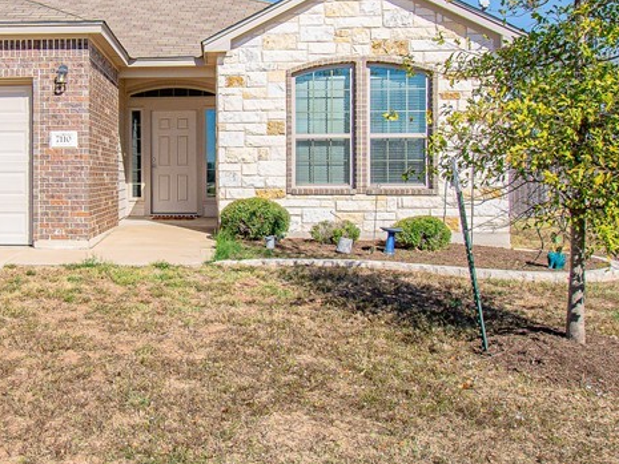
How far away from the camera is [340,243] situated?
32.7ft

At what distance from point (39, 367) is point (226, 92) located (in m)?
6.89

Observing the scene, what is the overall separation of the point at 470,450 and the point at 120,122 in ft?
33.5

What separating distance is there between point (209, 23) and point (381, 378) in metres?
10.6

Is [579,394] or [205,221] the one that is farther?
[205,221]

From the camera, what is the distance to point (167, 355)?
197 inches

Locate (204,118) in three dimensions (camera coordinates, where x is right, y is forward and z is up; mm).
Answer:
(-2130, 13743, 2278)

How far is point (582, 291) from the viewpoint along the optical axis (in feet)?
18.7

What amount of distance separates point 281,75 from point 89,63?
2.96m

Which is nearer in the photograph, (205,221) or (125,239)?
(125,239)

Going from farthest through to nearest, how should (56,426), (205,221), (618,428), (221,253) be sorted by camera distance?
(205,221) → (221,253) → (618,428) → (56,426)

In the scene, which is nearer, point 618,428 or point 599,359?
point 618,428

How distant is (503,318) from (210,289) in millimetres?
2731

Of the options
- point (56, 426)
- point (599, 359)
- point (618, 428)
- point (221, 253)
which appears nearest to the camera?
point (56, 426)

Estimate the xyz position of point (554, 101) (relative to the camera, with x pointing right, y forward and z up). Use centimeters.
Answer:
(157, 504, 89)

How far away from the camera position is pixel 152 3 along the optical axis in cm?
1490

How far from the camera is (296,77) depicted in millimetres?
10788

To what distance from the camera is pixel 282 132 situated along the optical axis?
10792mm

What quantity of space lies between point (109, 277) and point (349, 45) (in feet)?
17.6

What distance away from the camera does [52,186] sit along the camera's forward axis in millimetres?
9433

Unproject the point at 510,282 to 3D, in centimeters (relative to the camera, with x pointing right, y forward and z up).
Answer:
(218, 865, -54)

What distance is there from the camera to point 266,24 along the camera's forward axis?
34.7ft

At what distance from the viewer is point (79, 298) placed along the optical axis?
6.51 metres
